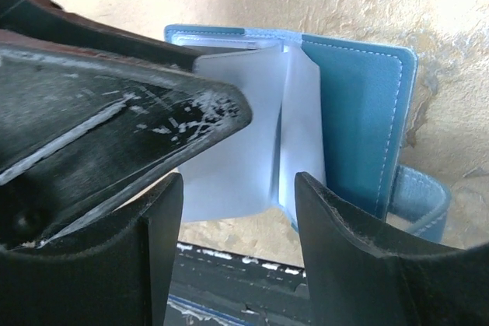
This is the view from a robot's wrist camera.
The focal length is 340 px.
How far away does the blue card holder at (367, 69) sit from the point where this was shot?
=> approx. 13.2 cm
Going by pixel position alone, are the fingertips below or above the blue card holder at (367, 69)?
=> below
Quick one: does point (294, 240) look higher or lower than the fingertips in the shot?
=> lower
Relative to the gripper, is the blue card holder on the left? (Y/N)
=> N
